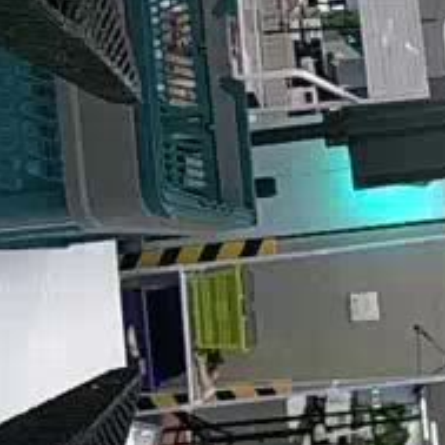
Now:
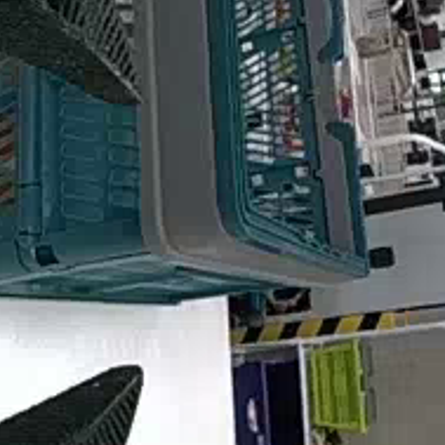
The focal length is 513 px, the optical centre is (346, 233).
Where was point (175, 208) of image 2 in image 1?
[98, 187]
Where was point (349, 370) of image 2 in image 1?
[231, 296]
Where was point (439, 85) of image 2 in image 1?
[326, 4]
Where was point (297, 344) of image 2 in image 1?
[178, 271]
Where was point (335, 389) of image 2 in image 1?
[217, 314]
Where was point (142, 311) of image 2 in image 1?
[34, 255]
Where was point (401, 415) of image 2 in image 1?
[280, 335]
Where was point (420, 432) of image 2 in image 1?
[297, 349]
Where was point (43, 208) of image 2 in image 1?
out of view
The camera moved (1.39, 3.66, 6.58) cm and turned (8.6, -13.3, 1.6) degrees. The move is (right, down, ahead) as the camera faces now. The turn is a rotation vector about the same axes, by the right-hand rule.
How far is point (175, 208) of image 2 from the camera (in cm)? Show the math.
Match in image 1: (98, 187)
Lens distortion: small
Without the rotation = (98, 187) rotated by (-8.6, 13.3, -1.6) degrees = (233, 270)
Shift in y = 270 - 208 = 62 px
Pixels from centre = 270 - 233 = 37 px
Depth = (focal length * move down - pixels from centre * move ahead) / shift = (513 * 3.66 - 37 * 6.58) / 62 = (1877.58 - 243.46) / 62 = 1634.12 / 62 = 26.4 cm
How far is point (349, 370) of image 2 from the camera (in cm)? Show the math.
Match in image 1: (231, 296)
Lens distortion: small
Without the rotation = (231, 296) rotated by (-8.6, 13.3, -1.6) degrees = (353, 376)
Shift in y = 376 - 370 = 6 px, too small to triangulate
Depth by eye ≈ 195.9 cm
